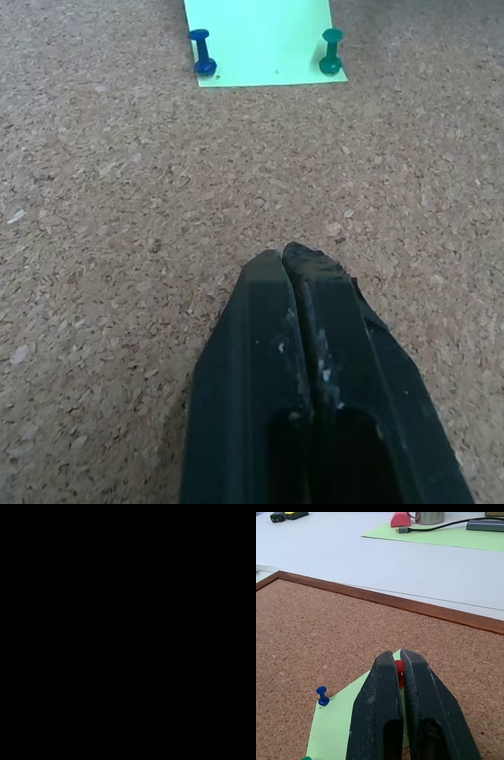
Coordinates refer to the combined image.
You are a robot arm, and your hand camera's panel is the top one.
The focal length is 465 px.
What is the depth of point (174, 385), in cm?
9.1
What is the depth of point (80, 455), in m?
0.082
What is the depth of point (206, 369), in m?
0.068
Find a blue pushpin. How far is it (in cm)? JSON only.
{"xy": [203, 52], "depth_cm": 15.1}
